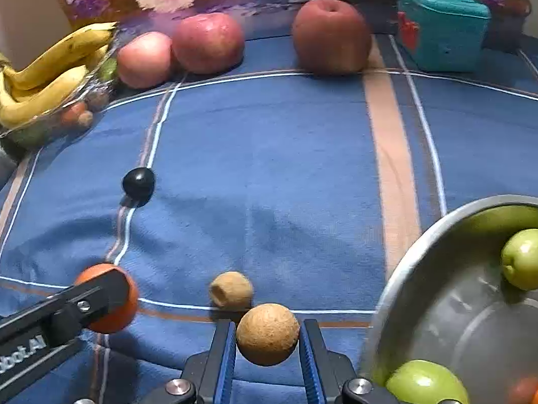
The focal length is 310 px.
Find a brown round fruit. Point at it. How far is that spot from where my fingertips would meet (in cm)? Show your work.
Where the fingertips would meet: at (266, 334), depth: about 12.9 cm
Brown round fruit: at (269, 326), depth: about 11.8 cm
Ahead = object depth - fingertip depth = 11.8 - 12.9 = -1.1 cm
Right of the fingertips: about 0.1 cm
Down from the fingertips: about -0.6 cm
Total distance = sqrt(ahead^2 + right^2 + down^2) = sqrt((-1.1)^2 + 0.1^2 + (-0.6)^2) = 1.3 cm
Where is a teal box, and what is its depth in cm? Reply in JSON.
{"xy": [440, 26], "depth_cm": 19.2}
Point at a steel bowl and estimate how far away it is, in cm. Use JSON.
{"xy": [448, 308], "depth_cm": 16.6}
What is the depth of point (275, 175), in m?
0.22
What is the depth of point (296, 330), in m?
0.12
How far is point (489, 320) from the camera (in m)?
0.16
